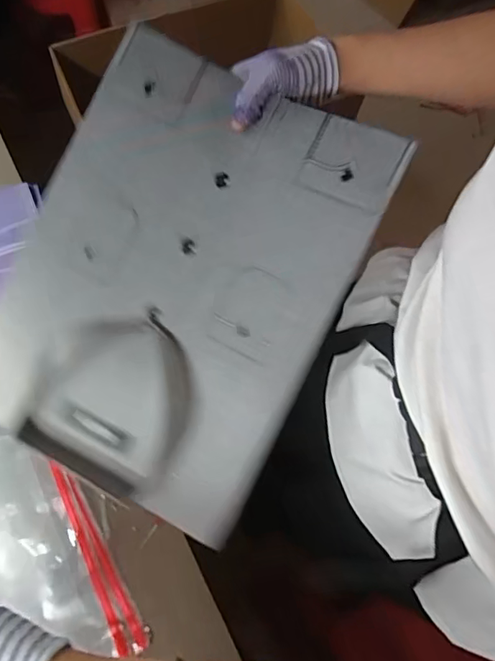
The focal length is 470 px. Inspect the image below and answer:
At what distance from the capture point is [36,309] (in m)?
0.410

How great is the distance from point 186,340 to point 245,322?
0.057m

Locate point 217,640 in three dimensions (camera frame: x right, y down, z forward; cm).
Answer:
(-3.6, 30.4, 51.3)

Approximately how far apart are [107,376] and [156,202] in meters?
0.168

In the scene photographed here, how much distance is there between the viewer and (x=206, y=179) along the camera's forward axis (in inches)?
16.45

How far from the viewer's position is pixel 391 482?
0.409m

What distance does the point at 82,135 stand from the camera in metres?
0.396

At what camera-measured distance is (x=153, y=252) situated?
0.420 meters

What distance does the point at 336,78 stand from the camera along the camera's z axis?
0.422 metres

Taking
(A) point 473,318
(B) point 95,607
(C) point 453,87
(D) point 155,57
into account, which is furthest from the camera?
(B) point 95,607

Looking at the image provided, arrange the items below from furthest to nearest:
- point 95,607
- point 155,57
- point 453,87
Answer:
point 95,607 → point 453,87 → point 155,57

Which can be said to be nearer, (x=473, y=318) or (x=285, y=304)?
(x=473, y=318)

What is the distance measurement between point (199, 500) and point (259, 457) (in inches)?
2.50

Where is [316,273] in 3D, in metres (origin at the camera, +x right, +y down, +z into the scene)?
(0.057, -0.052, 0.414)

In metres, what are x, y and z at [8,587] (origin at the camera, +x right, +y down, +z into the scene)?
(-0.260, 0.271, 0.509)

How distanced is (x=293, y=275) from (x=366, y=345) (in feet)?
0.290

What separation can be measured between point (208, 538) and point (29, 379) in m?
0.208

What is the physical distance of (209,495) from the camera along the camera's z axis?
42.5cm

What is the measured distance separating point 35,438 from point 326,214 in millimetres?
324

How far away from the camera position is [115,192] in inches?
16.16

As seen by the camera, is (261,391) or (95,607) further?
(95,607)

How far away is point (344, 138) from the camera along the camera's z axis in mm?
398

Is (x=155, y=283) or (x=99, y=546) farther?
(x=99, y=546)
